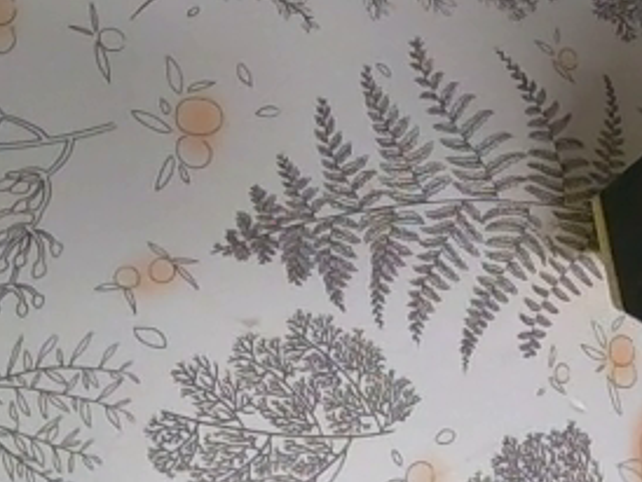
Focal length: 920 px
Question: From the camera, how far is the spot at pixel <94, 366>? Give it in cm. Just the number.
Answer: 25

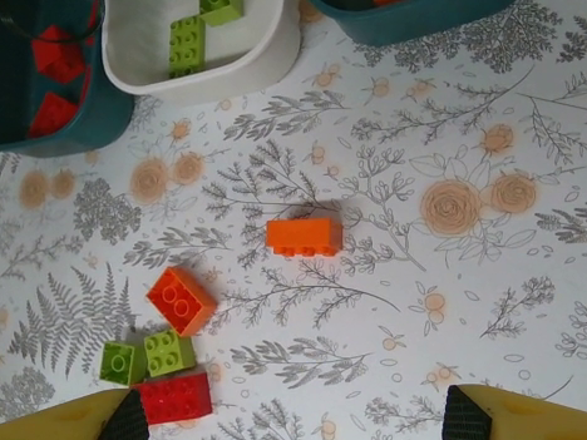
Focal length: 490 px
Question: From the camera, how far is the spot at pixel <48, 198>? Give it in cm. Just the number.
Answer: 49

